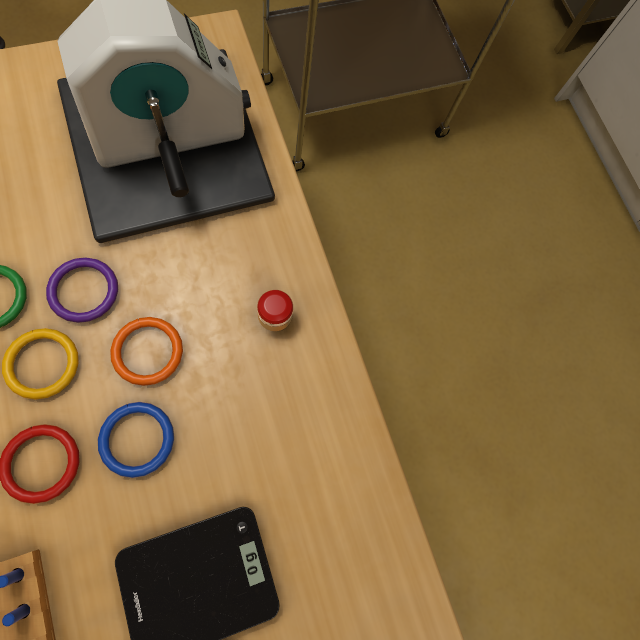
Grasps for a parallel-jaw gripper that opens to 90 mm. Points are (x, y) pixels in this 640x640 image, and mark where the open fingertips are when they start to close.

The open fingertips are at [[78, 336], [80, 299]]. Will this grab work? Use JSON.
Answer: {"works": true}

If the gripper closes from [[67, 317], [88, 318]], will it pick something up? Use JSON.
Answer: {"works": false, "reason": "too_narrow"}

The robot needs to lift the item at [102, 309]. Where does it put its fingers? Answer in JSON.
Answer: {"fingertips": [[50, 319], [70, 302]]}

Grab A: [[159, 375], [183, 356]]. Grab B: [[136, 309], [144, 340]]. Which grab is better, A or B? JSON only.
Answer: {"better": "B", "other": "too_narrow"}

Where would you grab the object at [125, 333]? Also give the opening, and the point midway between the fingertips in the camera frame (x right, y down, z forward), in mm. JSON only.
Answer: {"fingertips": [[115, 381], [134, 363]], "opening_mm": 43, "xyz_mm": [-332, 89, 858]}

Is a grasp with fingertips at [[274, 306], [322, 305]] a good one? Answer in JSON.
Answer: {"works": false, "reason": "finger_hits_object"}

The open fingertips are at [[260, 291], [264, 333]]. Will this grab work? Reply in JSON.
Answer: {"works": true}

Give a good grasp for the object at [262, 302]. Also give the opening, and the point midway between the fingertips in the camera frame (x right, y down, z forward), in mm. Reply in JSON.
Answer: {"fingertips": [[251, 309], [298, 312]], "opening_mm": 83, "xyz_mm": [-79, -15, 887]}

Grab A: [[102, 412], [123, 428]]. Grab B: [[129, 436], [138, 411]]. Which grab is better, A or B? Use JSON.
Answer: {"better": "A", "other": "too_narrow"}

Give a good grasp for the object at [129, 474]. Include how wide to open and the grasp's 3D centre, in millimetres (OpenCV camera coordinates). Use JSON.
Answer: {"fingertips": [[142, 421], [150, 396]], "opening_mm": 43, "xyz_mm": [-291, 149, 845]}

